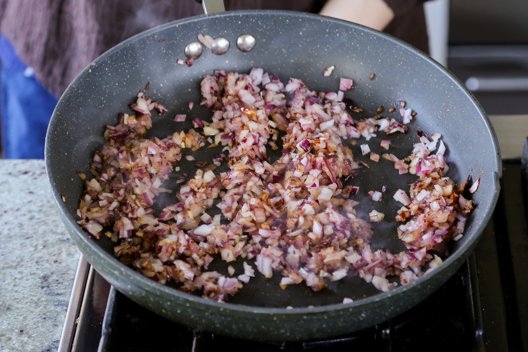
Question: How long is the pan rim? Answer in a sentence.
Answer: It comes to about 25.4cm.

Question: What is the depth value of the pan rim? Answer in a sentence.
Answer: I'd estimate 35.7cm.

